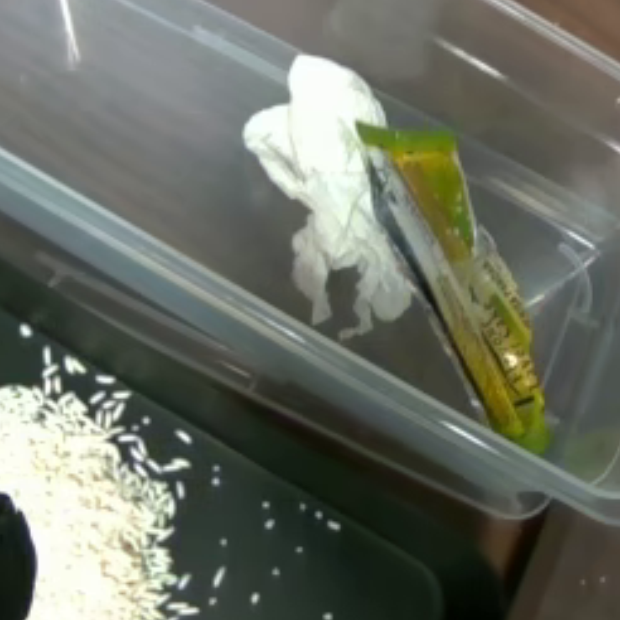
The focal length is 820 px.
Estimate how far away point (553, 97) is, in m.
0.291
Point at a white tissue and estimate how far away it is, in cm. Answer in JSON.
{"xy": [301, 139], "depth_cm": 31.1}
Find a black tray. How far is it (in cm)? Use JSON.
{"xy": [391, 573], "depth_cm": 29.7}
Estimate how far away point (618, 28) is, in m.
0.415
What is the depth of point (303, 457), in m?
0.298
